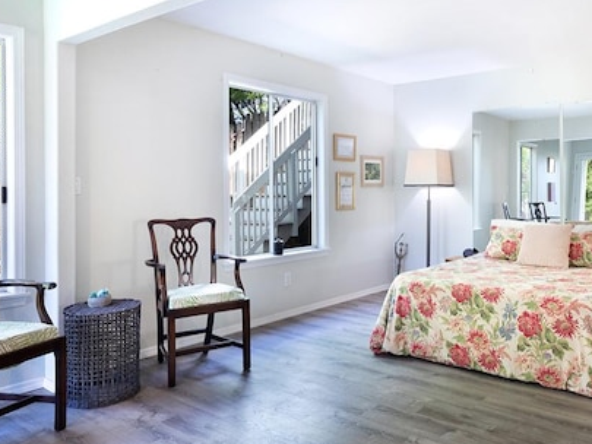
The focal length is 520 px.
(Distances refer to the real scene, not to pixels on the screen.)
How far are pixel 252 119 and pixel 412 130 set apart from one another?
1.91 metres

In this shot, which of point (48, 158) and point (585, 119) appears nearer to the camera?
point (48, 158)

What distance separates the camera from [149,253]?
3859 mm

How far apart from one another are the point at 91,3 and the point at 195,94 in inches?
49.6

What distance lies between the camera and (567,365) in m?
2.87

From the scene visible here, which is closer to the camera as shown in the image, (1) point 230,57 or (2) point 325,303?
(1) point 230,57

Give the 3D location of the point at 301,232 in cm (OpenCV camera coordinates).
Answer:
(7, 11, 547)

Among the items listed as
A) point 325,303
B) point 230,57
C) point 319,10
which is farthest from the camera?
point 325,303

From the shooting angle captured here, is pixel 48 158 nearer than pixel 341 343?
Yes

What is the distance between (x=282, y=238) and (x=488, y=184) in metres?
2.20

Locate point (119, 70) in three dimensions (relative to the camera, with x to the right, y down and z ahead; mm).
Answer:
(-1174, -1022, 3625)

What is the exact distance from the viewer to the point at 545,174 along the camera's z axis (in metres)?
4.70

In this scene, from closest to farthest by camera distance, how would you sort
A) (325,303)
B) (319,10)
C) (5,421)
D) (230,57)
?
(5,421) → (319,10) → (230,57) → (325,303)

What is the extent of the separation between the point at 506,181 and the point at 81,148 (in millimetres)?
3811

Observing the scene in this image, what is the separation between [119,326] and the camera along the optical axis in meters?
3.09

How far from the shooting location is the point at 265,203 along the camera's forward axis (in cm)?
509

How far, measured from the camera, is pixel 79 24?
2.95m

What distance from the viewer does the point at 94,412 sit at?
116 inches

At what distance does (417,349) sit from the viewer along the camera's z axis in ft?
11.6

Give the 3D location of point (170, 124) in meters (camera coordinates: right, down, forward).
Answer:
(-0.91, -0.72, 3.93)

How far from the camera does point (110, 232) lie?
11.9ft

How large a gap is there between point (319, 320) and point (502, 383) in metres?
1.89

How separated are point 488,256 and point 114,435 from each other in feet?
10.4
